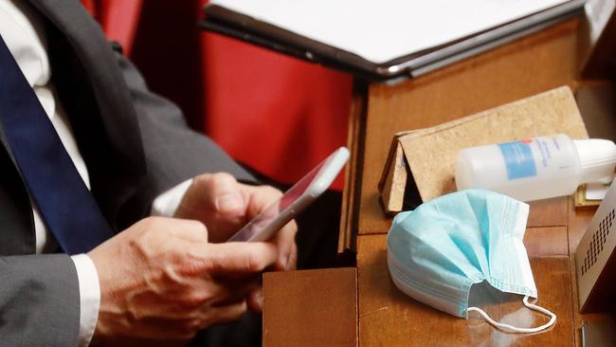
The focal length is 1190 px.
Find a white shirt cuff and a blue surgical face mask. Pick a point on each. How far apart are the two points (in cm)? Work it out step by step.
White shirt cuff: at (170, 200), depth ≈ 148.3 cm
Blue surgical face mask: at (463, 252), depth ≈ 106.3 cm
Difference in the image plane ≈ 31.3 cm
Depth difference = 148.3 − 106.3 = 42.0 cm
Straight-line distance = √(difference in the image plane² + depth difference²) = √(31.3² + 42.0²) = 52.4 cm
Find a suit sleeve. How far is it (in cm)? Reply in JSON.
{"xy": [171, 141], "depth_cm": 152.1}
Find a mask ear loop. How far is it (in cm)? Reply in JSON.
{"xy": [515, 328], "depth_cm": 103.3}
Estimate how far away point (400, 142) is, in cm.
117.0
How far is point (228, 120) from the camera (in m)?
1.845
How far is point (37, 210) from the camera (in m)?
1.335
